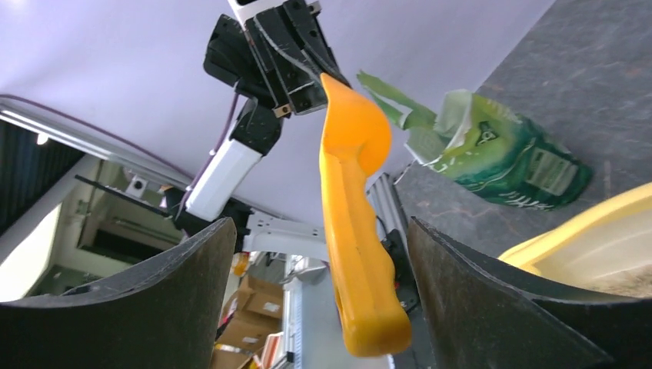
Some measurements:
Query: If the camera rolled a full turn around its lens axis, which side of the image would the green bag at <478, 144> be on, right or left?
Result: right
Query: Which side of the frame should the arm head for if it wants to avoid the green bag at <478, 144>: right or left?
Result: left
